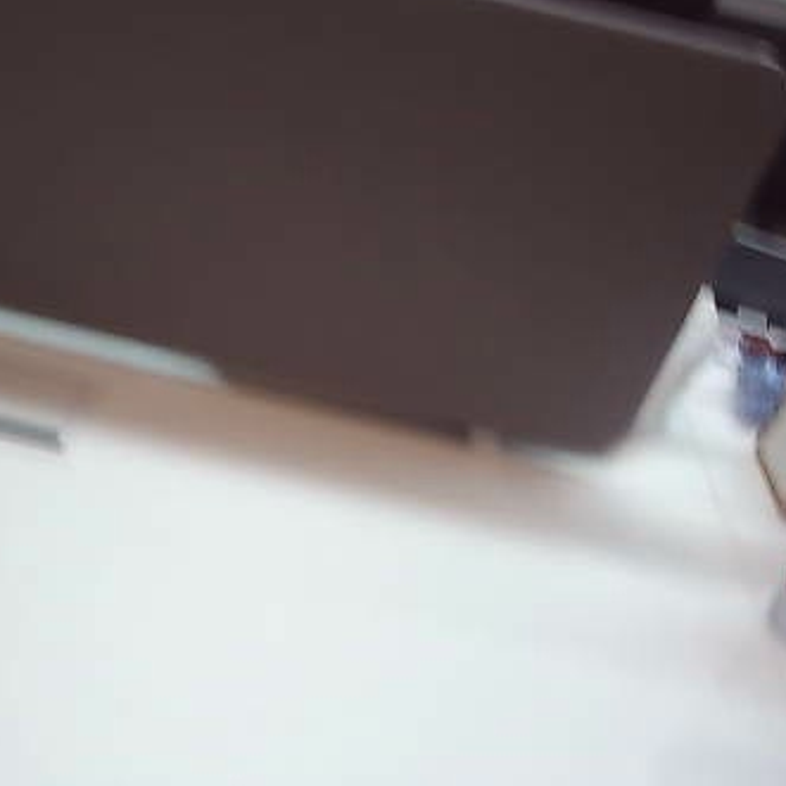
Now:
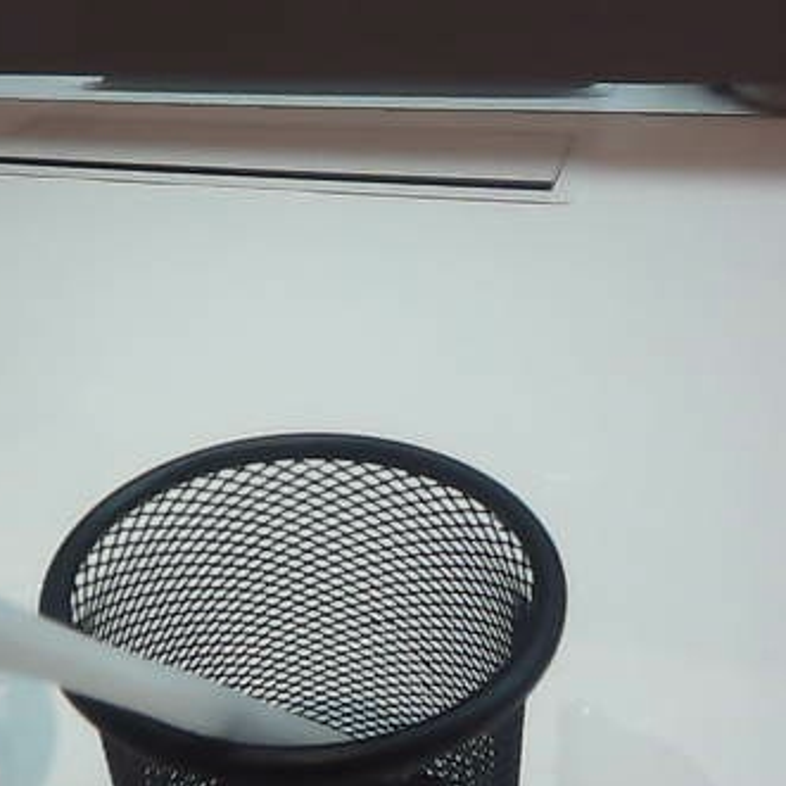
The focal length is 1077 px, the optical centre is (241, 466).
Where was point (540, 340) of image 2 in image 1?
[8, 610]
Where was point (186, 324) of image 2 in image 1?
out of view
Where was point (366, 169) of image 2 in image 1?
out of view
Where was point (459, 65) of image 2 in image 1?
[8, 303]
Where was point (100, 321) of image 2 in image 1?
out of view
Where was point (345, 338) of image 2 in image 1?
out of view
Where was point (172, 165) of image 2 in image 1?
out of view
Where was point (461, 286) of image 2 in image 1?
out of view
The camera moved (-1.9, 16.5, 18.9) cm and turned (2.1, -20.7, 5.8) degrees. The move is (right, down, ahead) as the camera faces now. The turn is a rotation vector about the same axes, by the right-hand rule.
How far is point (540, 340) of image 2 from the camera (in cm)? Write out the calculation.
In image 1: (8, 610)
Lens distortion: small
With the camera's turn undone = (8, 610) rotated by (-2.1, 20.7, -5.8) degrees = (419, 652)
Disparity in y = 652 - 340 = 312 px
Pixels from centre = 652 - 466 = 186 px
Depth = (focal length * move down - pixels from centre * move ahead) / disparity = (1077 * 16.5 - 186 * 18.9) / 312 = (17770.5 - 3515.4) / 312 = 14255.1 / 312 = 45.7 cm
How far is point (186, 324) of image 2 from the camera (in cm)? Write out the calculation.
In image 1: out of view, so can't triangulate
Depth ~ 49.9 cm
